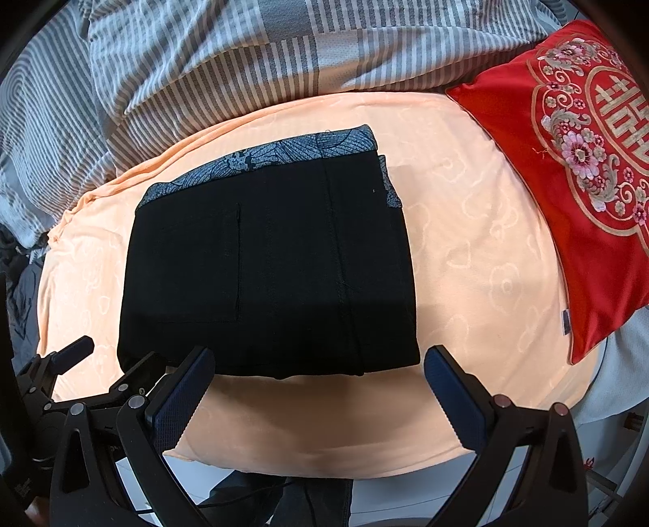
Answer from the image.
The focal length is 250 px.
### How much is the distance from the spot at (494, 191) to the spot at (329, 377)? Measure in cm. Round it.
27

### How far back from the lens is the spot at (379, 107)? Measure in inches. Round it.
11

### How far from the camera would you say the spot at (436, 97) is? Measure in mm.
273

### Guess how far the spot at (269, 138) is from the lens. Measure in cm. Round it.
31

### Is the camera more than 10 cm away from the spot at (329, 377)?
Yes

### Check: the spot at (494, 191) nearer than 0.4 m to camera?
Yes

